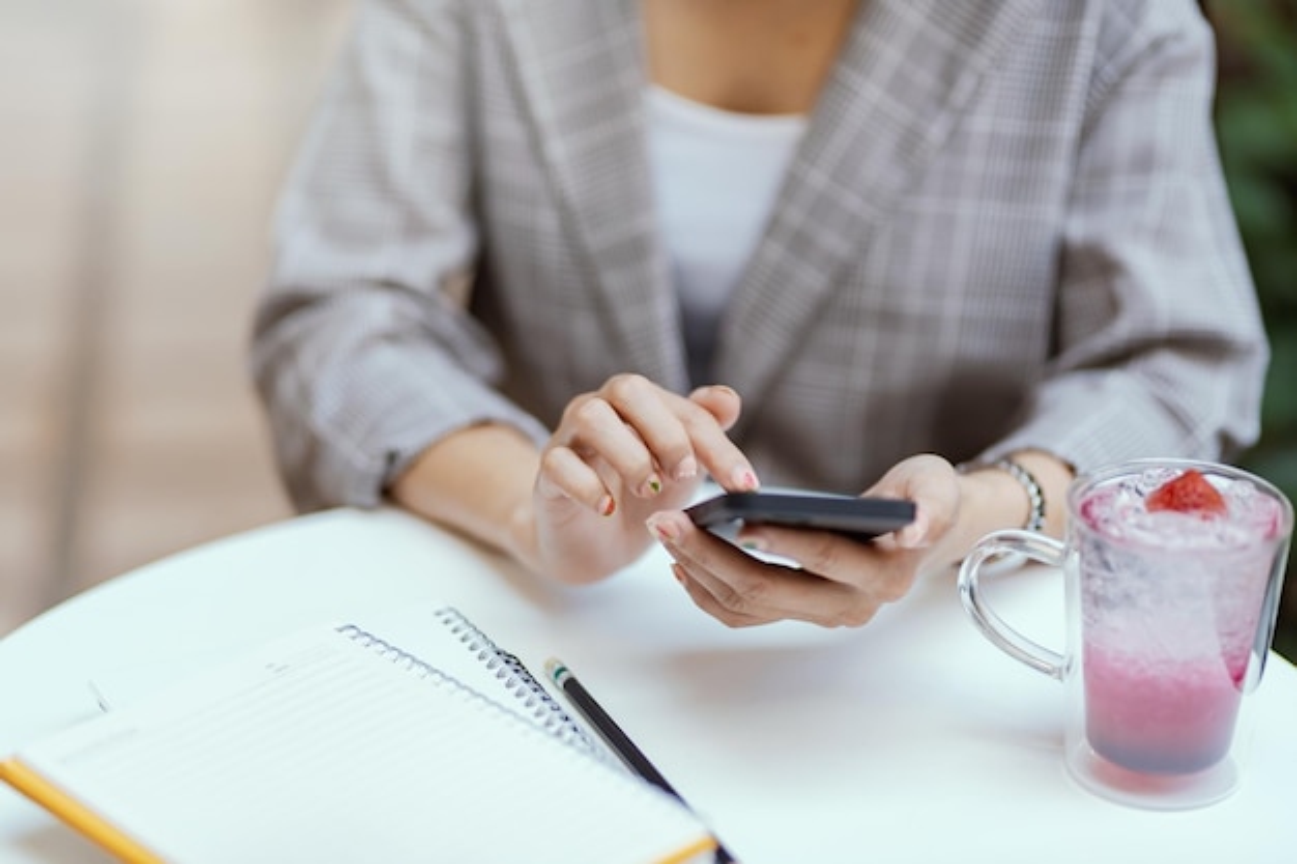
**Question:** I'm wondering whether the glass mug is less wide than 0.6 ft. Return a boolean.
**Answer:** True

**Question:** Of the glass mug and the beaded bracelet, which sits deeper in the scene? Tell me briefly.
**Answer:** The beaded bracelet, by depth.

**Question:** From this vantage point, how far off is the white top at (713,199)? Answer in a sentence.
**Answer:** The white top at (713,199) sits about 5.5 ft away.

